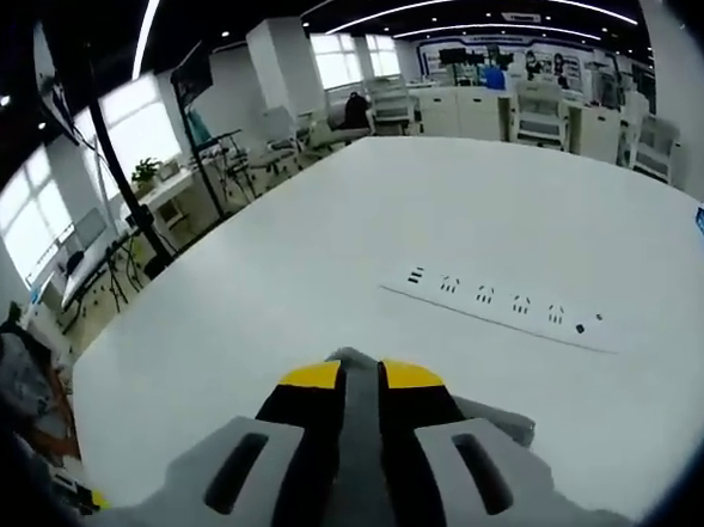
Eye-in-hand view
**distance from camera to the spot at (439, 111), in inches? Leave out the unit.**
78.8

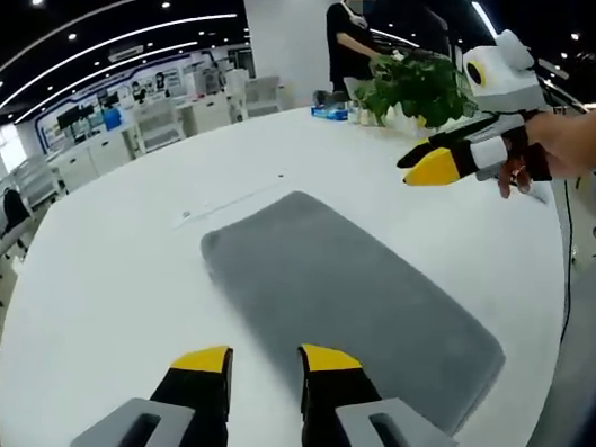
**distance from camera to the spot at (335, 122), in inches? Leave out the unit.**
33.7

